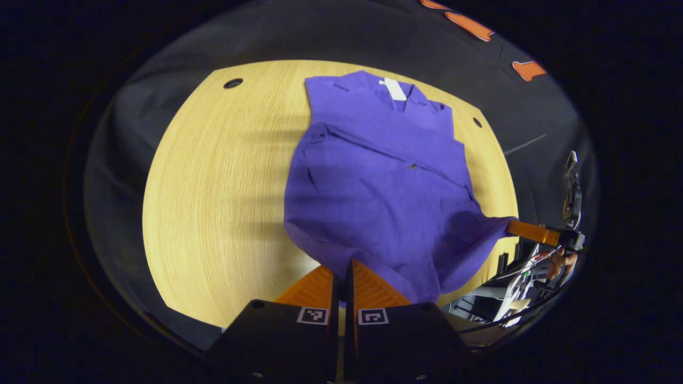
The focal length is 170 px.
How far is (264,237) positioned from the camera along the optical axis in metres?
0.233

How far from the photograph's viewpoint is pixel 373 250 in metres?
0.252

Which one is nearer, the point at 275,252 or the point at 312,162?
the point at 275,252

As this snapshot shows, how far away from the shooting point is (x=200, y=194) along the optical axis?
22.2cm

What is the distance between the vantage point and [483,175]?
0.387 metres

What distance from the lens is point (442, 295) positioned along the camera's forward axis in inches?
10.18

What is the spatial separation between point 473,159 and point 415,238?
1.182ft

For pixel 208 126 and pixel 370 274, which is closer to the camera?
pixel 370 274

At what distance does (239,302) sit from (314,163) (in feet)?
0.988

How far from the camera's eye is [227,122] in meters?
0.265

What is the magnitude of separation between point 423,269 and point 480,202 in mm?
288

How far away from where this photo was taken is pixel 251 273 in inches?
8.38

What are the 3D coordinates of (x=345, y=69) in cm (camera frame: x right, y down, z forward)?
(1.5, -44.1, 38.0)

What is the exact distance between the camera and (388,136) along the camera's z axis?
0.315m

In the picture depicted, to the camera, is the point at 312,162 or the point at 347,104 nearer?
the point at 312,162

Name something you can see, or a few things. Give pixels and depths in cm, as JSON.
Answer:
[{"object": "purple garment", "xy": [373, 186], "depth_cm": 28.2}, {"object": "worktop", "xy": [213, 202], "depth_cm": 22.6}]

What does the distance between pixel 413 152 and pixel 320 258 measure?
292mm

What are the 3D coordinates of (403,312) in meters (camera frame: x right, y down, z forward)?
(0.032, 0.067, 0.063)
